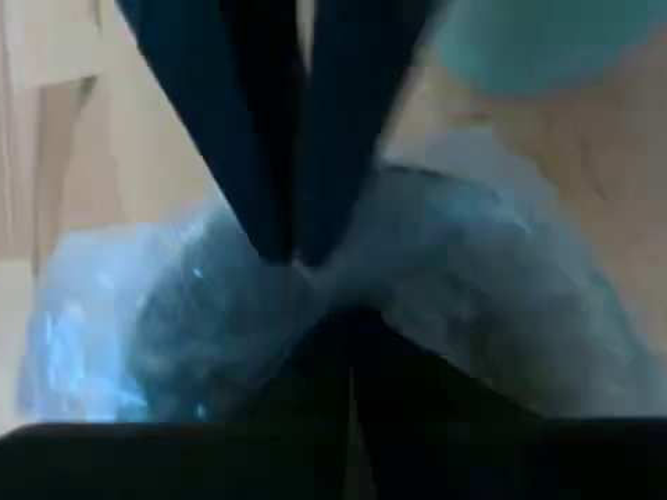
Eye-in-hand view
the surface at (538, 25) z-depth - 17.7cm
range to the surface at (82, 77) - 18.7cm
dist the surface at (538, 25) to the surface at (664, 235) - 9.3cm
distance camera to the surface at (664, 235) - 17.1cm
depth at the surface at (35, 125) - 18.7cm
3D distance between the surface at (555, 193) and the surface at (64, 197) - 19.7cm
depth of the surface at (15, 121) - 18.7cm
